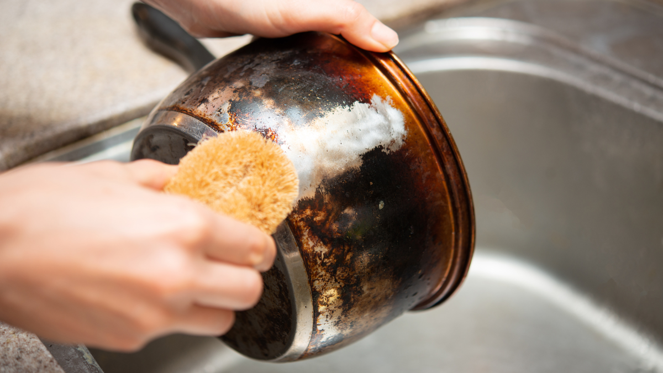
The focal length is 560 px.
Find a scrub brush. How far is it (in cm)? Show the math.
Position in the image: (239, 178)
Opposite edges: (179, 162), (298, 193)
Size in the image = sqrt((298 - 179)^2 + (193 - 162)^2) = 123 px
Physical size: about 5.8 cm
Depth = focal length * physical size / size in the image = 560 * 5.8 / 123 = 26.4 cm
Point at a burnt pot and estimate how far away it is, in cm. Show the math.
Position in the image: (347, 187)
Opposite edges: (259, 40), (400, 314)
Size in the image = sqrt((400 - 259)^2 + (314 - 40)^2) = 308 px
Physical size: about 18.4 cm
Depth = focal length * physical size / size in the image = 560 * 18.4 / 308 = 33.5 cm
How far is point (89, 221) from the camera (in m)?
0.215
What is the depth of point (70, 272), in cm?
21.3
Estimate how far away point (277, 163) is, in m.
0.284
